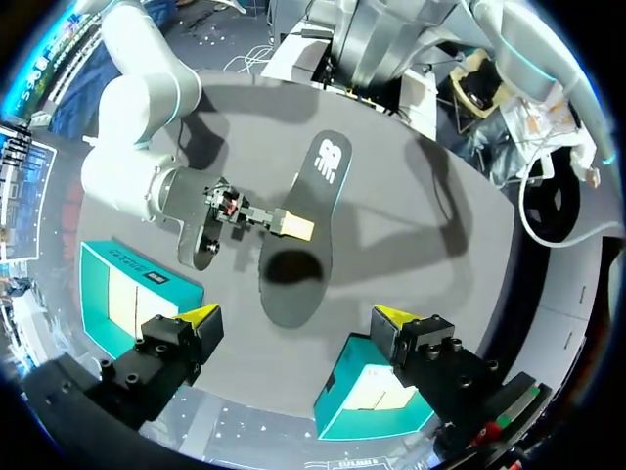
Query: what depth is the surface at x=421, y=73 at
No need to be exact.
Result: 743 mm
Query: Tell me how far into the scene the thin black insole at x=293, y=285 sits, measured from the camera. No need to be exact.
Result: 241 mm
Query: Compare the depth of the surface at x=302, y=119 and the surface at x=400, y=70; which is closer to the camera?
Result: the surface at x=302, y=119
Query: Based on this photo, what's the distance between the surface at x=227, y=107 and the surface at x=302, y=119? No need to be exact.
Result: 216 mm
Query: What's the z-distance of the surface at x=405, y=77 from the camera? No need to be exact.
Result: 734 mm
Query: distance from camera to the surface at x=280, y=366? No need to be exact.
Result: 480 mm
